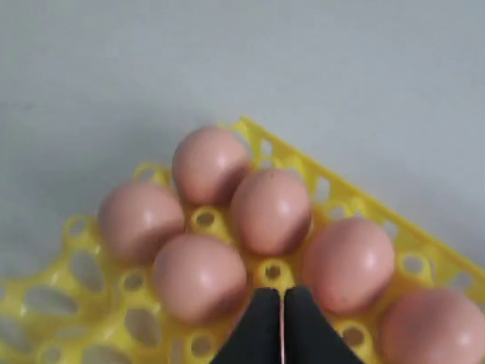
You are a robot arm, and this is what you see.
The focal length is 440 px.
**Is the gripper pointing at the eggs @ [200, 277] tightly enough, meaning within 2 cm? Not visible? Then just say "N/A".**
No.

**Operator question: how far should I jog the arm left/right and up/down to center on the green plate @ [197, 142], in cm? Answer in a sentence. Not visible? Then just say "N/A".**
N/A

